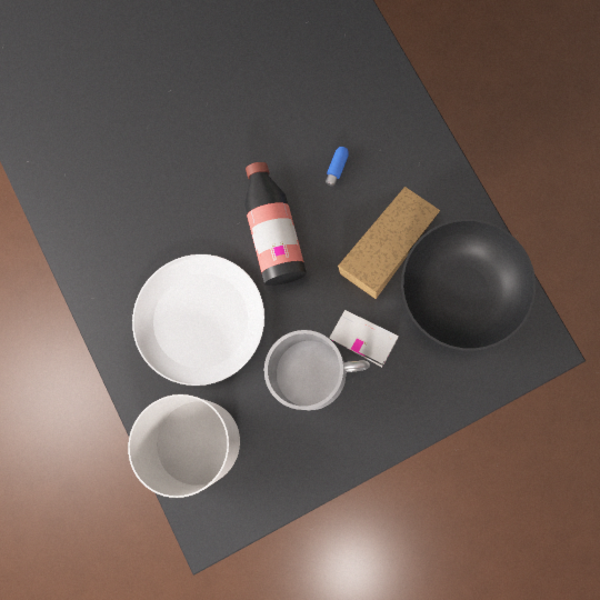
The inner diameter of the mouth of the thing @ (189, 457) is 12 cm.
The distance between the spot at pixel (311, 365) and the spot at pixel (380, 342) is 10 cm.
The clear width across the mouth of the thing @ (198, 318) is 17 cm.
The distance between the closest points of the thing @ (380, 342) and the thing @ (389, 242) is 3 cm.
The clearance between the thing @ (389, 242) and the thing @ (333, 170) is 8 cm.
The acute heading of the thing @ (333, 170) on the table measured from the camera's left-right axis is 69 degrees.
